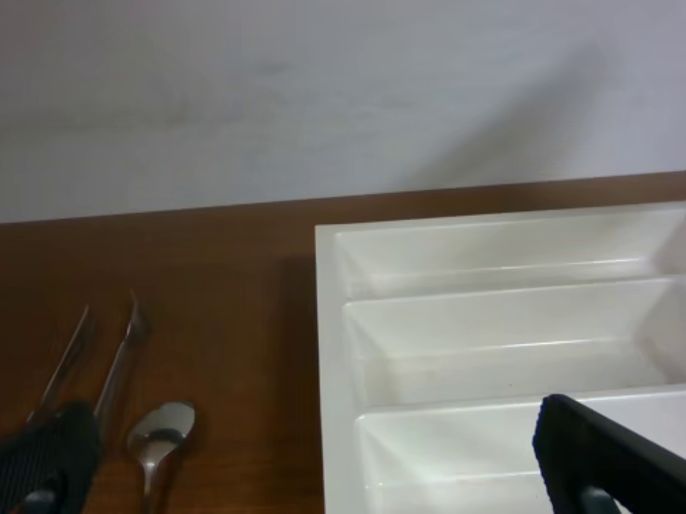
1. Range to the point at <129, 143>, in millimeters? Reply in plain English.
The estimated depth of the point at <129, 143> from the camera is 575 mm.
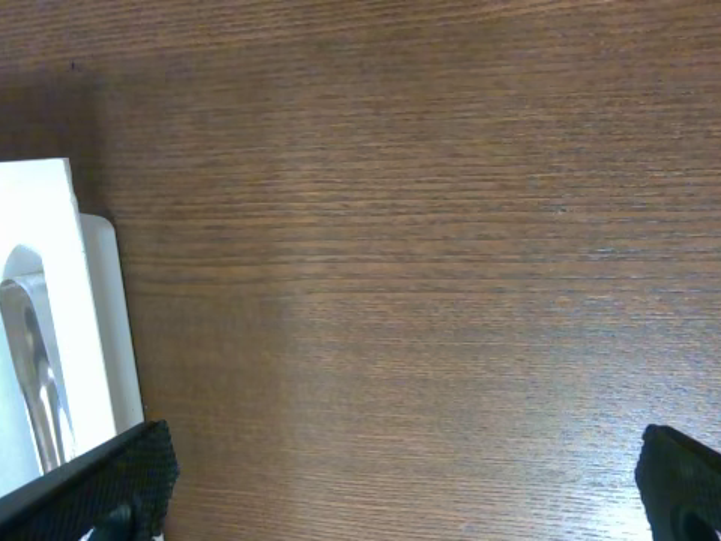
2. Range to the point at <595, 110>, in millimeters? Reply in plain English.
The estimated depth of the point at <595, 110> from the camera is 171 mm.
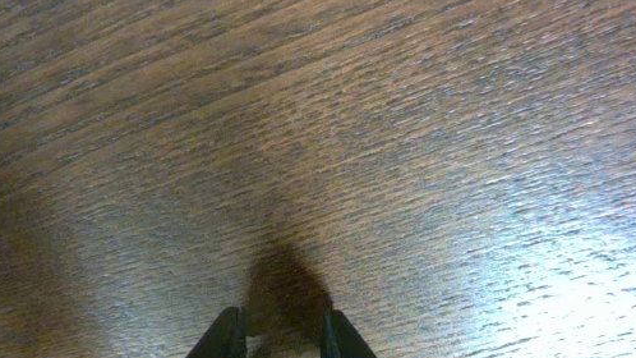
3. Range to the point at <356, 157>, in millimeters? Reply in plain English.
The estimated depth of the point at <356, 157> from the camera is 91 mm.
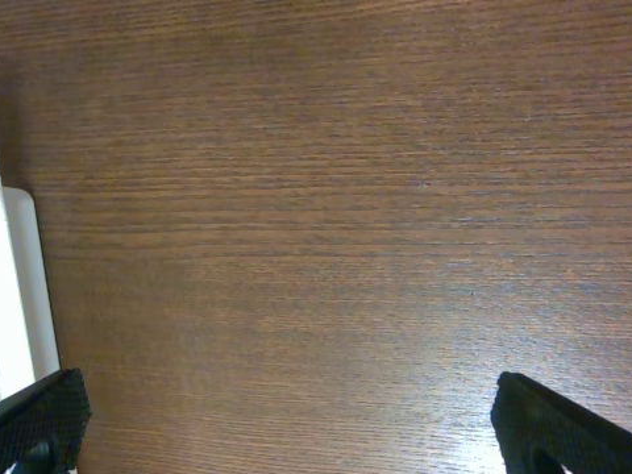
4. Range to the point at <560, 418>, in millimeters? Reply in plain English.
The estimated depth of the point at <560, 418> from the camera is 76 mm.
